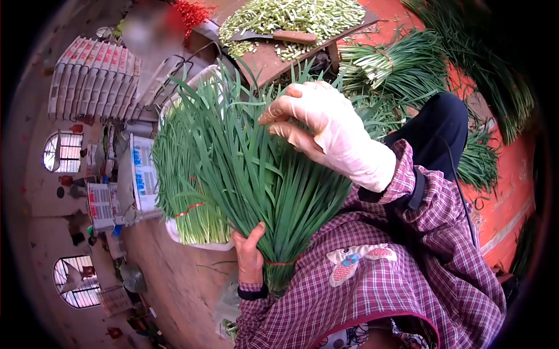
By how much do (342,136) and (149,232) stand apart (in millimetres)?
2235

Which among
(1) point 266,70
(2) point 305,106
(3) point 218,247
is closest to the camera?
(2) point 305,106

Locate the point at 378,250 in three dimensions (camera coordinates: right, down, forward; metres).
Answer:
(0.156, 0.111, 0.219)

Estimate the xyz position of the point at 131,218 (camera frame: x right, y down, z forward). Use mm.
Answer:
(-1040, 302, 959)

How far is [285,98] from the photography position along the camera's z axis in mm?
165

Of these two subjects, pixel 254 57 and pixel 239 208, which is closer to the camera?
pixel 239 208

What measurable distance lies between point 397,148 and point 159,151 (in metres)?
0.788

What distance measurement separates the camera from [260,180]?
285 millimetres

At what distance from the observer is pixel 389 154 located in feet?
0.575

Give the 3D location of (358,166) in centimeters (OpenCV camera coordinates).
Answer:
(8.6, -1.0, 17.0)

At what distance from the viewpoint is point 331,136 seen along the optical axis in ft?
0.527

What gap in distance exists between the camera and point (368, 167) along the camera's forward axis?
170 millimetres

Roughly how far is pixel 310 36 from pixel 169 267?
200.2 centimetres

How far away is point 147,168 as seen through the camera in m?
1.125

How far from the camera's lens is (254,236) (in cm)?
31.6

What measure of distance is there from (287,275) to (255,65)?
0.555m

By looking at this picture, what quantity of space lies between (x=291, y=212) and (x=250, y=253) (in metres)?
0.111

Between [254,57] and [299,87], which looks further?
[254,57]

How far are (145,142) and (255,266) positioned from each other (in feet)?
4.620

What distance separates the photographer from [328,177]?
0.287 metres

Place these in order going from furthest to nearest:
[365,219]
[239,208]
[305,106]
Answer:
1. [365,219]
2. [239,208]
3. [305,106]

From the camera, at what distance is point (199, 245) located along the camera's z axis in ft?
1.880

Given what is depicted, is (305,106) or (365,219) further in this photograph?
(365,219)
